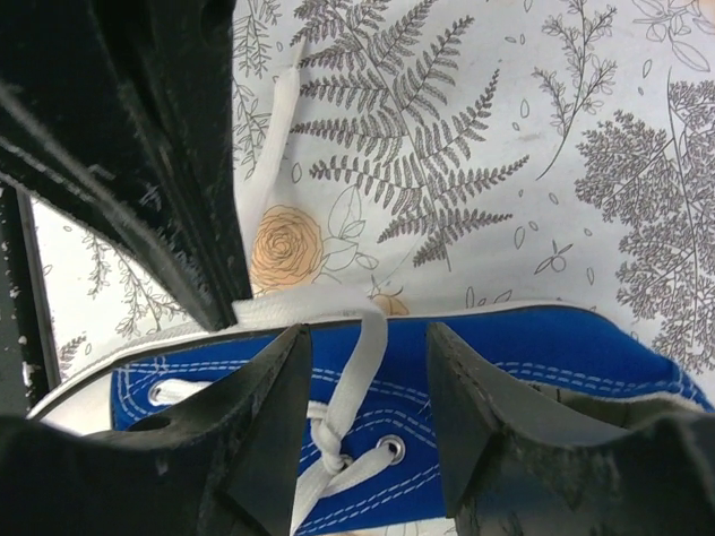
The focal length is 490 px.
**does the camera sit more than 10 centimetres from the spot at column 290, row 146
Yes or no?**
Yes

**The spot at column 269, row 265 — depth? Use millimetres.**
226 millimetres

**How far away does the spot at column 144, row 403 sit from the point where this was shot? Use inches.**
7.2 inches

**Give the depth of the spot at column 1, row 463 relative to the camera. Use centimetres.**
3.3 centimetres

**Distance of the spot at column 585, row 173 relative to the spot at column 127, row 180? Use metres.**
0.195 metres

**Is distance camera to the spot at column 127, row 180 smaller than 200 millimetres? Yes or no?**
Yes

